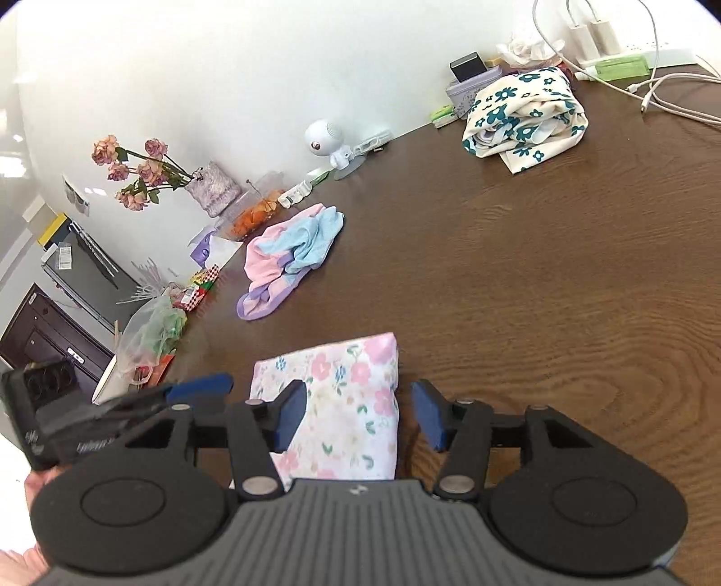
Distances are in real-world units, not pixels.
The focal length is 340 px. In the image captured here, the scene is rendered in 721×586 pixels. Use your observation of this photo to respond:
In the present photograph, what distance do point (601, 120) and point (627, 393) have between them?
32.5cm

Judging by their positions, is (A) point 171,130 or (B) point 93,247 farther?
(B) point 93,247

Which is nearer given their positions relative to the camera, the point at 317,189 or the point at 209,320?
the point at 209,320

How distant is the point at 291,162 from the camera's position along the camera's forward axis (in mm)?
846

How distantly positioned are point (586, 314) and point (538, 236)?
0.088 metres

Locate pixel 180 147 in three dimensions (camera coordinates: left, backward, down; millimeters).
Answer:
(617, -947, -544)

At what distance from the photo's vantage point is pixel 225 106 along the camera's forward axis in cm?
74.9

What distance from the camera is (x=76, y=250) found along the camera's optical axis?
2352 millimetres

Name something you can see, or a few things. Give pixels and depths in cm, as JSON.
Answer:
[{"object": "brown table", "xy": [563, 271], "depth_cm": 20.0}]

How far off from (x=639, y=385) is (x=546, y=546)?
14.3 centimetres

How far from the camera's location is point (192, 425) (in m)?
0.078

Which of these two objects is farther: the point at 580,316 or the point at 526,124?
the point at 526,124

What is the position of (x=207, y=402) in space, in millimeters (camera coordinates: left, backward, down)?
(109, -216, 69)

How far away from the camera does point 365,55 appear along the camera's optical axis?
0.526 metres

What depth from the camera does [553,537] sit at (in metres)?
0.038

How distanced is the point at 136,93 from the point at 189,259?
1107mm

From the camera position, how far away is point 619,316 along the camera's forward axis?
15.4cm

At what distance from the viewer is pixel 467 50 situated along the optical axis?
1.452ft
